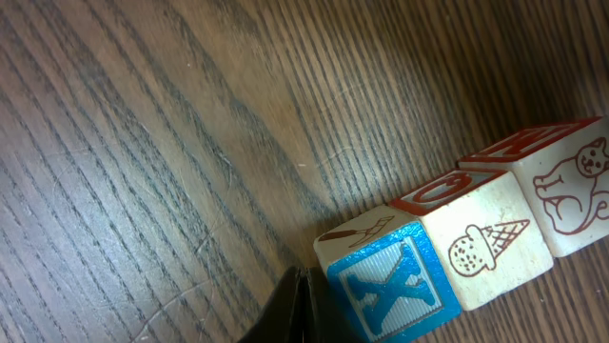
Question: Say how far the spot at pixel (x=579, y=259) is from the spot at pixel (x=17, y=228). Use centimeters. Number only.
Answer: 20.8

Question: depth from camera for the spot at pixel (x=181, y=220)
Use centimeters. Number only.
Answer: 11.1

Question: Kindly provide the distance between the spot at pixel (x=580, y=60) and the spot at pixel (x=88, y=213). Use centimeters. Number only.
Answer: 18.9

Question: distance from camera to the spot at pixel (x=17, y=228) in centimeters? Number only.
Answer: 10.9

